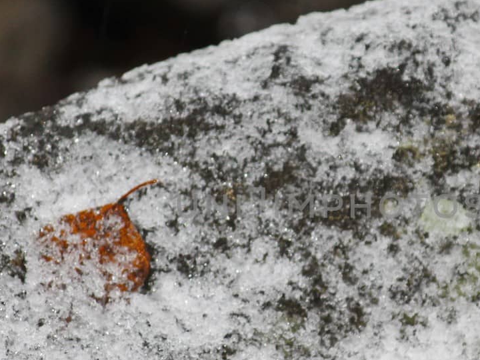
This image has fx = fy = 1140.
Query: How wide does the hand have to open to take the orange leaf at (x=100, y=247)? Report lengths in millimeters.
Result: 40 mm.
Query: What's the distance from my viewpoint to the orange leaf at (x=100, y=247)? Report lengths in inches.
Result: 15.9 in.
